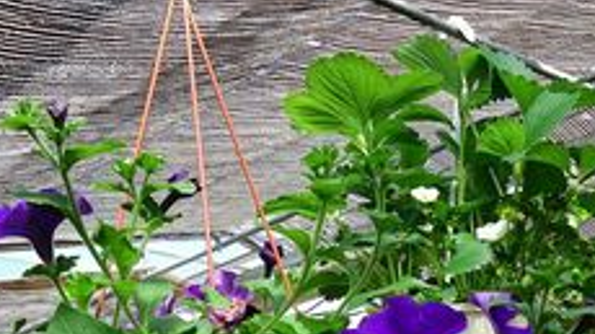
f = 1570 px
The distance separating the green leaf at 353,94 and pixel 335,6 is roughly 5 feet.
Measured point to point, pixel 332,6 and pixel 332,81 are 5 feet apart.
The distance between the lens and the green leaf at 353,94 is 5 feet.
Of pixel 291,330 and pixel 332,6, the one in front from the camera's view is pixel 291,330.
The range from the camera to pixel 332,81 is 5 feet.
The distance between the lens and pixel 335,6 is 9 feet.
